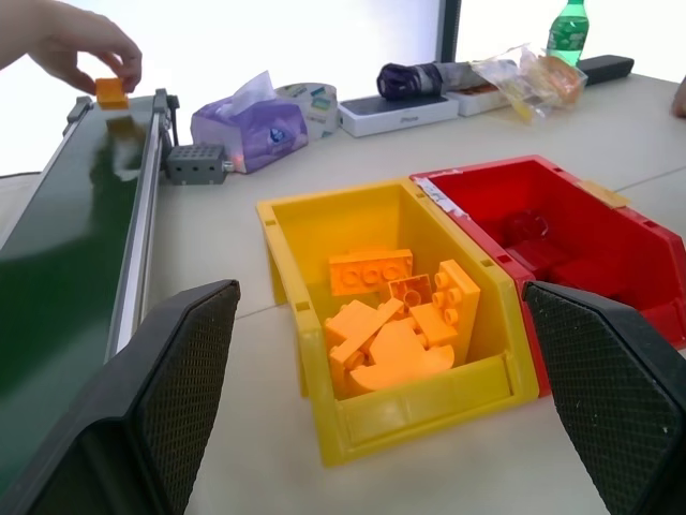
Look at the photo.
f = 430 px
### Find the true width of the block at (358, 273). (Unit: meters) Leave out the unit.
0.031

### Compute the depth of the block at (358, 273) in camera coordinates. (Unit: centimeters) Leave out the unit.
32.5

